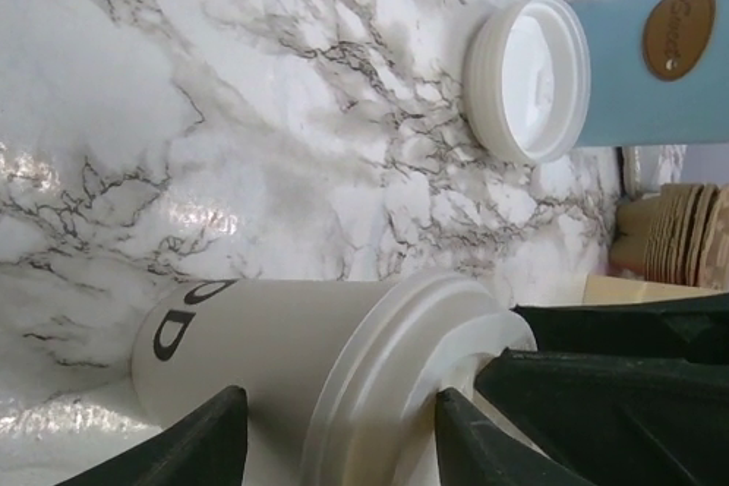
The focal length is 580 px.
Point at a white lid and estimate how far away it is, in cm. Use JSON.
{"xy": [527, 72], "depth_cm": 34.4}
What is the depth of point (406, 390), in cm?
13.3
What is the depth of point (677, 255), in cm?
52.5
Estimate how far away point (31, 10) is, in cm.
16.4
